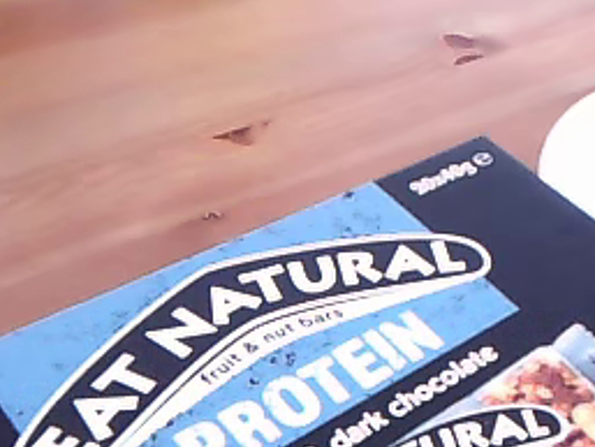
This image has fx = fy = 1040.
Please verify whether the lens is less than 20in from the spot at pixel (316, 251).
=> Yes
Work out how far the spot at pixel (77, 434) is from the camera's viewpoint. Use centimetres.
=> 26.6
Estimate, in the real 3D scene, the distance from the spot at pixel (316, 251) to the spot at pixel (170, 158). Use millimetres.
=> 181
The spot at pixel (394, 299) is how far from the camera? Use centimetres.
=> 30.3
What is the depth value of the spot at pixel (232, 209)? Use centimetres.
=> 46.1
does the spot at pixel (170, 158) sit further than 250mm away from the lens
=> Yes
